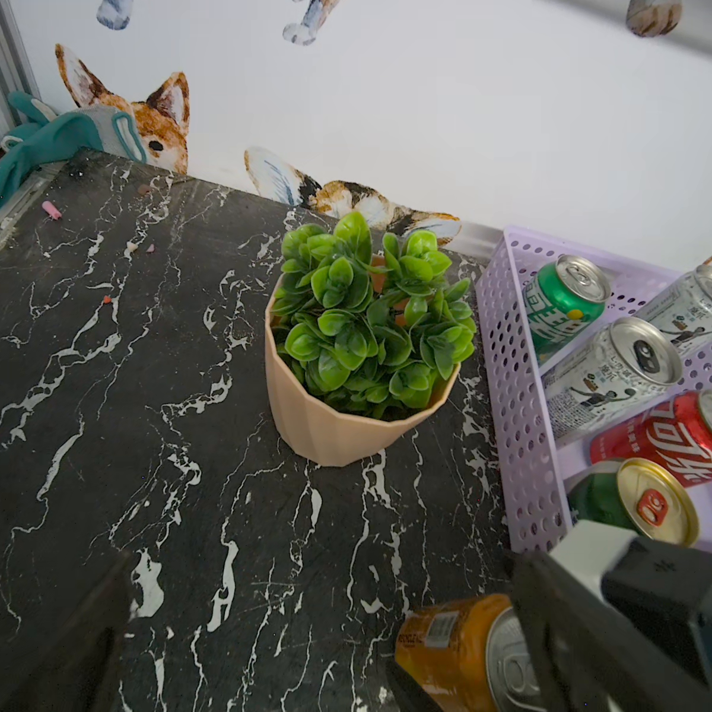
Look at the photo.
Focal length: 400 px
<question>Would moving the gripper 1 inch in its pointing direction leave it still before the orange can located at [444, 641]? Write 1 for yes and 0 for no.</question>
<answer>1</answer>
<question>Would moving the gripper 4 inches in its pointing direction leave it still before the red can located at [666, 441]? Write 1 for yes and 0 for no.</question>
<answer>1</answer>
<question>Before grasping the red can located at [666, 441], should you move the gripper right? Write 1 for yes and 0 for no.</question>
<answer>1</answer>
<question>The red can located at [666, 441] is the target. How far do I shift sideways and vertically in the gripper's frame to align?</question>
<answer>275 millimeters right, 122 millimeters down</answer>
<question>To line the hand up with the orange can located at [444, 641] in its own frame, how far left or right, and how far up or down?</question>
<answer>63 millimeters right, 145 millimeters down</answer>
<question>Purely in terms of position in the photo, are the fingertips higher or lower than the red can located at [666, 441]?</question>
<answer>lower</answer>
